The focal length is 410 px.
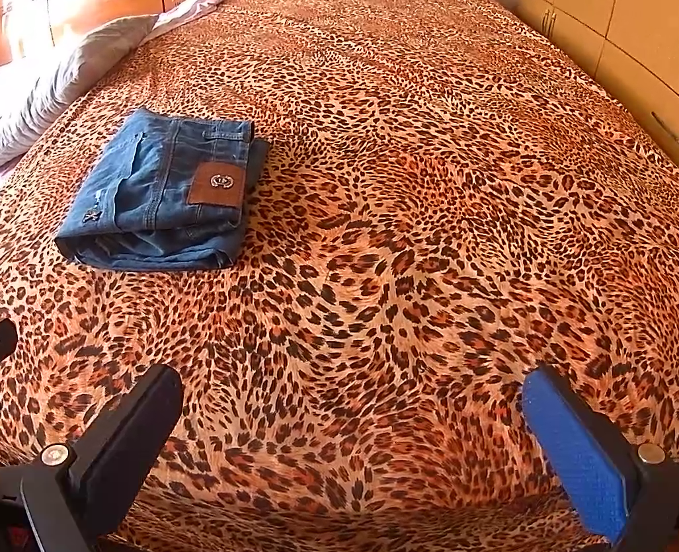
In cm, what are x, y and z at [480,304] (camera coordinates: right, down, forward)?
(12.3, 2.6, 34.2)

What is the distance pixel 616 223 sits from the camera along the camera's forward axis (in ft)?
1.319

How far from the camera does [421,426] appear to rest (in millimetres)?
276

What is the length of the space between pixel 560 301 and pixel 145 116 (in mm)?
510

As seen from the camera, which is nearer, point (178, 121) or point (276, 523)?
point (276, 523)

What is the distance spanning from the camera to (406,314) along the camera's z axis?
33.7 centimetres

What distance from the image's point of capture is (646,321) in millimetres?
318

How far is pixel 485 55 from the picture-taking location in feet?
2.369

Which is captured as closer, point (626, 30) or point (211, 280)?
point (211, 280)

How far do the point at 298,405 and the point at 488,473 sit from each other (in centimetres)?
14.6

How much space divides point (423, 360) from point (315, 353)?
0.084 meters

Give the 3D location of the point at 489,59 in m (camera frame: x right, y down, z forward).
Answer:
(0.308, -0.441, 0.712)

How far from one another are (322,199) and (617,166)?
435 millimetres

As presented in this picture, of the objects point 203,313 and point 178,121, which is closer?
point 203,313

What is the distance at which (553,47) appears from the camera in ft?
2.659

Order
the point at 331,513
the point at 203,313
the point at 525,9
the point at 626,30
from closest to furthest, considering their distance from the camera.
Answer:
the point at 331,513
the point at 203,313
the point at 626,30
the point at 525,9

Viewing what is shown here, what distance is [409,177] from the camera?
45.5 cm

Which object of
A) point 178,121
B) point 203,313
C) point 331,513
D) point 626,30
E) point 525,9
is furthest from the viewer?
point 525,9

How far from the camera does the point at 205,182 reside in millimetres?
381

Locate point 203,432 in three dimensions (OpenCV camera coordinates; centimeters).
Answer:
(-9.9, 11.6, 27.2)

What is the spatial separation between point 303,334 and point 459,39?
0.800 metres

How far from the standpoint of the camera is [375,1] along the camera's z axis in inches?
39.89

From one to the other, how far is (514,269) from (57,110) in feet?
2.983
